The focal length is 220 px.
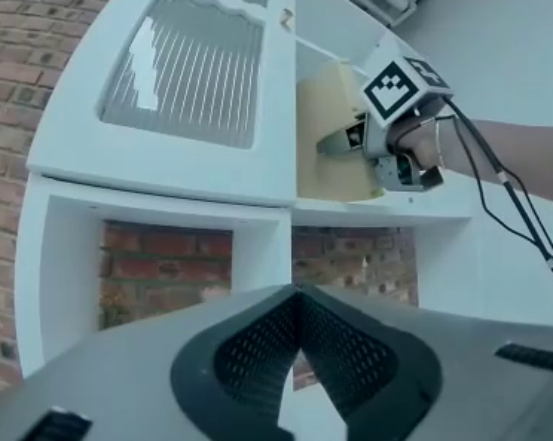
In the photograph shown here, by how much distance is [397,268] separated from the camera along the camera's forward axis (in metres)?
0.865

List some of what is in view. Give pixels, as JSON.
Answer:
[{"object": "book", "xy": [338, 178]}]

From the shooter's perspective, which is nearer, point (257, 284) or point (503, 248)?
point (257, 284)

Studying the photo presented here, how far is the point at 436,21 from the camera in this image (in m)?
0.827

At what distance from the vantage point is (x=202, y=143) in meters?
0.237

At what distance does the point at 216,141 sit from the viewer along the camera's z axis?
24.6cm

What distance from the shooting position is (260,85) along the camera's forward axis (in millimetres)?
272

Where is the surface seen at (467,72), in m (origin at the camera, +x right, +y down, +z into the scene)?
(1.008, -0.742, 0.759)

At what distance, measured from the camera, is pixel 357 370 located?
0.242 ft

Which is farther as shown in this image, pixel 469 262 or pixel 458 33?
pixel 458 33

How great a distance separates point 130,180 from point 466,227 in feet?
2.918

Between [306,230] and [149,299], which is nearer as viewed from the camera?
[149,299]

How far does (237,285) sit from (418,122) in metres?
0.404

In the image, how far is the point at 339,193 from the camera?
33.5cm

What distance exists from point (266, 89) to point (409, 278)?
96.7 cm

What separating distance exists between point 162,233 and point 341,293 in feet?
1.594

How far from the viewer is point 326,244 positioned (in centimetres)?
70.7

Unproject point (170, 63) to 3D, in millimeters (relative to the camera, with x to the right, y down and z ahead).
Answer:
(-142, -191, 228)
